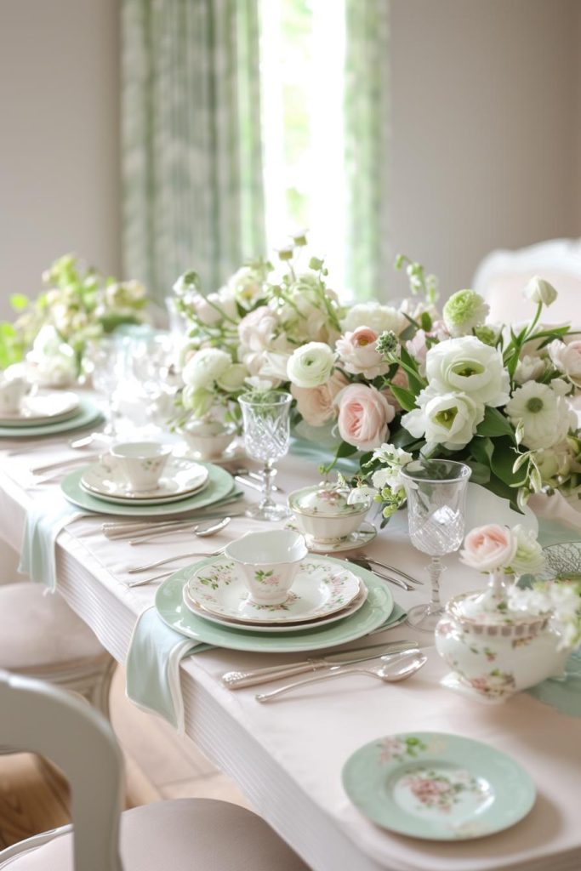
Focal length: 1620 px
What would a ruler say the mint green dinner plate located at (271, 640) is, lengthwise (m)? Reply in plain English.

It measures roughly 0.25 m.

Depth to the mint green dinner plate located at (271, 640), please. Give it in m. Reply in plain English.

Looks like 1.76 m.

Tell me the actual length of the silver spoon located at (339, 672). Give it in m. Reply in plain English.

It measures roughly 0.18 m.

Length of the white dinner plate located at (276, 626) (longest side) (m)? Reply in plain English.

0.19 m end to end.

